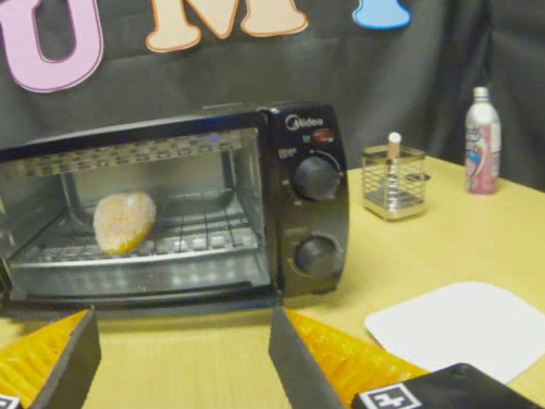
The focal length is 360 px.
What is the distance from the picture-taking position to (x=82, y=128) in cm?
66.6

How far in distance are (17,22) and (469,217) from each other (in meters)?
0.99

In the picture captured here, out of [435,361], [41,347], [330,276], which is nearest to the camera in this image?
[41,347]

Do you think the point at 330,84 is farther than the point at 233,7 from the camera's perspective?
Yes

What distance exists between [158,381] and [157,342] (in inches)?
1.99

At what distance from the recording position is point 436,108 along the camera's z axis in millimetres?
778

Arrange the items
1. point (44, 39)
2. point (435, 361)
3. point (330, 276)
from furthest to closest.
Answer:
1. point (44, 39)
2. point (330, 276)
3. point (435, 361)

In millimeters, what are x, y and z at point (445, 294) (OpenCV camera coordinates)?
(165, 96, 294)

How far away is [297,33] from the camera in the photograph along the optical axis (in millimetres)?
665

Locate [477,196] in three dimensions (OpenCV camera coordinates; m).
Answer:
(0.361, -0.007, 0.547)

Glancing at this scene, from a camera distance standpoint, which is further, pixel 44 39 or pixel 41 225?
pixel 44 39

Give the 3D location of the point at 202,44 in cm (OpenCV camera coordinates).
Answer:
(-12.7, -37.0, 63.9)

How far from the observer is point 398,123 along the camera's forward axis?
0.77 meters

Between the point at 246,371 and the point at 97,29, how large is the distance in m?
0.74

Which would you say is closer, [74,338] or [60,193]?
[74,338]

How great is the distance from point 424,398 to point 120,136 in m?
0.25

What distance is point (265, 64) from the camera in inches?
26.67

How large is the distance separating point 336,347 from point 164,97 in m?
0.68

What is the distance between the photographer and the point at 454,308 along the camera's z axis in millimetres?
270

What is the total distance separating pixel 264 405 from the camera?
0.20 m

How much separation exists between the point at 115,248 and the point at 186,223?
14.3cm

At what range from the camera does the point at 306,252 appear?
0.29m

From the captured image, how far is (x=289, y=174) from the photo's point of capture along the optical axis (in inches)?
10.42
